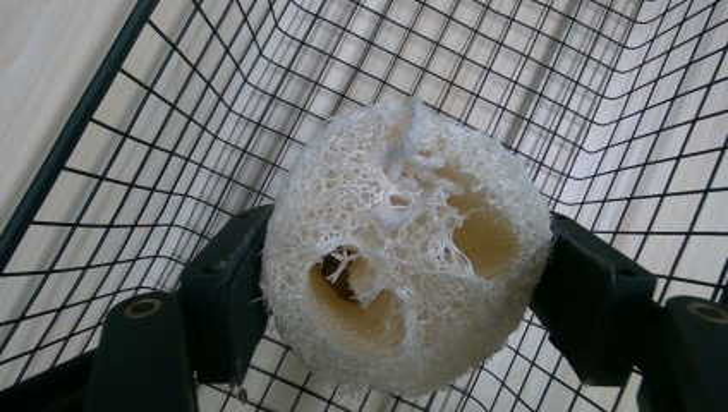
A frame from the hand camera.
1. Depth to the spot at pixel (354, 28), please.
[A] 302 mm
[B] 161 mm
[B]
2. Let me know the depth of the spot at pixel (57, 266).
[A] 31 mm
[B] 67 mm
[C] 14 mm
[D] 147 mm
[D]
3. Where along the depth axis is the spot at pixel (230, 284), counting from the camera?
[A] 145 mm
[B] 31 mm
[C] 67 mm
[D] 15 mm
[C]
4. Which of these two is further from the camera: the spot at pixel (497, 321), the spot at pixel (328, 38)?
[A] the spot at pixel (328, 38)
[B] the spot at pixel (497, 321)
[A]
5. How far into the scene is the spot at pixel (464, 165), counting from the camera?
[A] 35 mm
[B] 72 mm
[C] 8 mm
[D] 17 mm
[B]
